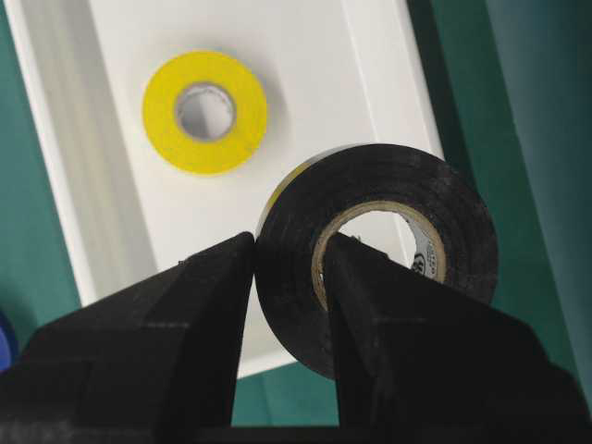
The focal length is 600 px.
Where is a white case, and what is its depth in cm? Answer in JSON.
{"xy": [111, 185], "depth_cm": 36.3}
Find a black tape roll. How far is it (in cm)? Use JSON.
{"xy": [288, 249], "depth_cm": 15.0}
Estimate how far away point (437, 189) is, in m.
0.151
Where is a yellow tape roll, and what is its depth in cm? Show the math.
Pixel: (204, 112)
Edge pixels: (161, 68), (249, 157)
Apparent span = √((249 - 161)² + (157 - 68)²) = 125 px
Actual span ≈ 7.3 cm
Depth = focal length × actual span / apparent span = 600 × 7.3 / 125 = 35.0 cm
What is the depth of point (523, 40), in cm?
41.6
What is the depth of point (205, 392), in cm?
10.9
